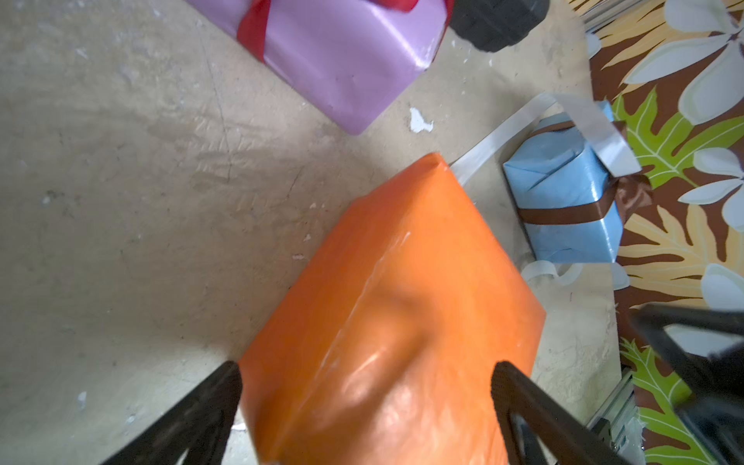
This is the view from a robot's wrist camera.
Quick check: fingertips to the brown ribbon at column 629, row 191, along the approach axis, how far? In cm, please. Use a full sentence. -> In the gripper's forward direction, the gap from the tips to the brown ribbon at column 629, row 191 measures 22.4 centimeters.
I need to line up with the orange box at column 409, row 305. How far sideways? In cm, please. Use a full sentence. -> The lateral shift required before the jaws line up with the orange box at column 409, row 305 is 1.6 centimeters to the right.
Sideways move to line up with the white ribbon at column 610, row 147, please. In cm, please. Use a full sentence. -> The lateral move that lines the hand up with the white ribbon at column 610, row 147 is 22.6 centimeters to the right.
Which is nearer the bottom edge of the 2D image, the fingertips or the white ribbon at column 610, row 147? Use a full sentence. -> The fingertips are closer to the bottom edge than the white ribbon at column 610, row 147.
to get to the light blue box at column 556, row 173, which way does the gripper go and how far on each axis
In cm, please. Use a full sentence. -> To touch the light blue box at column 556, row 173, the robot must shift its gripper 19.1 centimeters to the right, 1.6 centimeters up and 20.0 centimeters forward.
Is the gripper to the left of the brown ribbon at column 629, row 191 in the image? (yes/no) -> Yes.
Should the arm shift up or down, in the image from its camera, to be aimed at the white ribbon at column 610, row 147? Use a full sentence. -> In my own camera frame, to point at the white ribbon at column 610, row 147 I have to go up.
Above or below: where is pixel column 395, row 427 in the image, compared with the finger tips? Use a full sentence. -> Pixel column 395, row 427 appears below the finger tips in the image.
